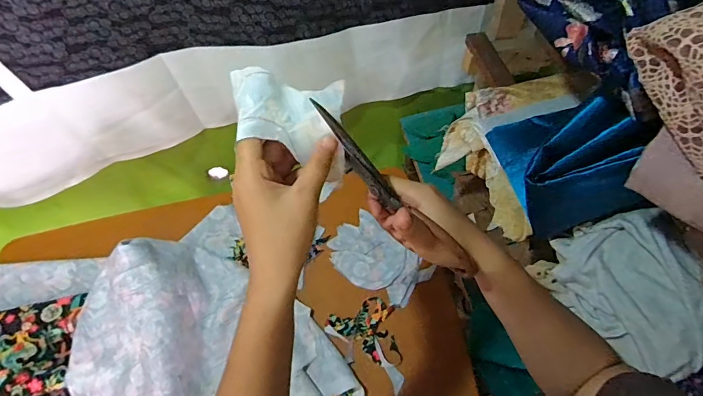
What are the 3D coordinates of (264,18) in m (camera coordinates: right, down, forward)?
(-0.154, -0.324, 0.721)

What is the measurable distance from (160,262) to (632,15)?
68.4 centimetres

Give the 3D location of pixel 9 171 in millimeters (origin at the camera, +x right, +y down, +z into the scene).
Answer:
(-653, -54, 834)

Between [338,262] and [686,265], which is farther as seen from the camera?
[338,262]

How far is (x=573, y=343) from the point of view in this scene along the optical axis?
35.3 cm

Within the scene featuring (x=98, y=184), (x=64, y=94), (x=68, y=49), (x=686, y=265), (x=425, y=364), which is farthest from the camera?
(x=98, y=184)

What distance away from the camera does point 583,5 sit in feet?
1.218

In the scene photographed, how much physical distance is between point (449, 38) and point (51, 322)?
0.888 meters

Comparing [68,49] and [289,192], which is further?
[68,49]

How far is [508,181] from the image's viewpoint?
555 millimetres

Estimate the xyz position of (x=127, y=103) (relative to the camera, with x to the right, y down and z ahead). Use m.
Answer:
(-0.443, -0.191, 0.835)

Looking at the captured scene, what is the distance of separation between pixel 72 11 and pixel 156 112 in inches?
9.60

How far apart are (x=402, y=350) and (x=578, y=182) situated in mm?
366

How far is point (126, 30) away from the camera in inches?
28.02

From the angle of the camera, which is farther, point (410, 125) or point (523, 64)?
point (410, 125)

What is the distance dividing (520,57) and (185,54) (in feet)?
2.158

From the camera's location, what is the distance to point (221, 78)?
83.9 cm

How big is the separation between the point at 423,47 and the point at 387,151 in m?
0.317

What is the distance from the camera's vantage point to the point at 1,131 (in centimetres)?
77.6

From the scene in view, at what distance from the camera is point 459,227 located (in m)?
0.335

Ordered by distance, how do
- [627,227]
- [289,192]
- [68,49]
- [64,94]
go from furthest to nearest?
[64,94] → [68,49] → [627,227] → [289,192]

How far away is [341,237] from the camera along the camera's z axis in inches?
28.53

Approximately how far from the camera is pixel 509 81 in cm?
69.4
